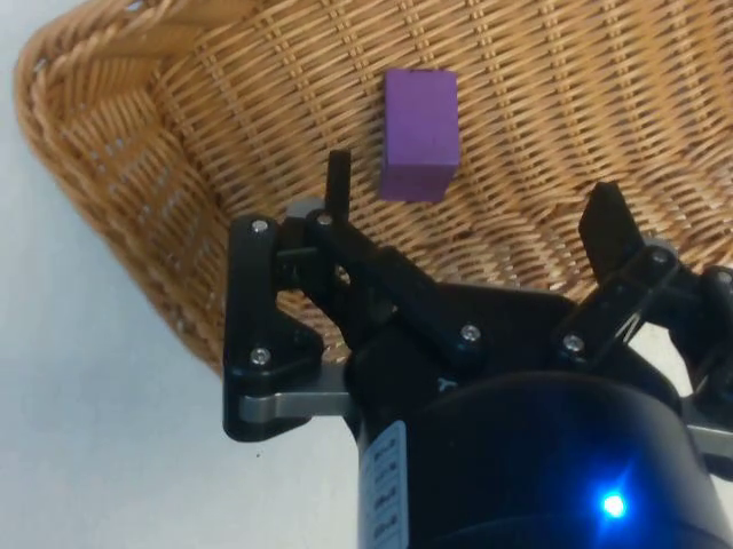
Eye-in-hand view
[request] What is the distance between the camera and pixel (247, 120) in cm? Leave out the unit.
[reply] 30
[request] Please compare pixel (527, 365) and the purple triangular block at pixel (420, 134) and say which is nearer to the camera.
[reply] pixel (527, 365)
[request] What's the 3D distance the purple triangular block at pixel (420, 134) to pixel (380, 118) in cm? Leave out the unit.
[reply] 3
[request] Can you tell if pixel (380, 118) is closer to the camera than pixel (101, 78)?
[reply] nope
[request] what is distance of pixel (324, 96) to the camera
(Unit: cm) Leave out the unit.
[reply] 30
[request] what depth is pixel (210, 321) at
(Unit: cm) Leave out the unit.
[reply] 31
